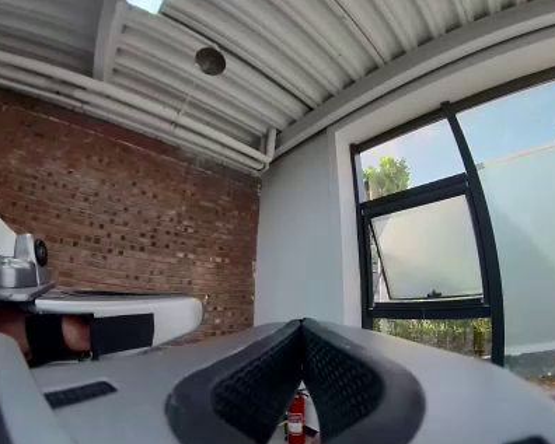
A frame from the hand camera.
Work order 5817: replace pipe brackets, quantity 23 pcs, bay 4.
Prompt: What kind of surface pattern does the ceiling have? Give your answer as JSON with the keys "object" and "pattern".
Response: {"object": "ceiling", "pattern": "parallel corrugated ridges"}

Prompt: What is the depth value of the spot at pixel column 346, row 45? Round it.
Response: approximately 4 ft

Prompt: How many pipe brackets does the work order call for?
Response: 23 pcs

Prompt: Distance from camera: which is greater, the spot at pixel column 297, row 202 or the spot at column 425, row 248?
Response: the spot at pixel column 297, row 202

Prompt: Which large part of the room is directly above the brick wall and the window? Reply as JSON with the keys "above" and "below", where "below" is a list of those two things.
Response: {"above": "ceiling", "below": ["brick wall", "window"]}

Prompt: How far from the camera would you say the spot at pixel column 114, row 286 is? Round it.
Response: approximately 5 ft

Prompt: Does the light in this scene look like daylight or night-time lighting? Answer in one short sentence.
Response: It looks like daylight, with a bright sky showing outside.

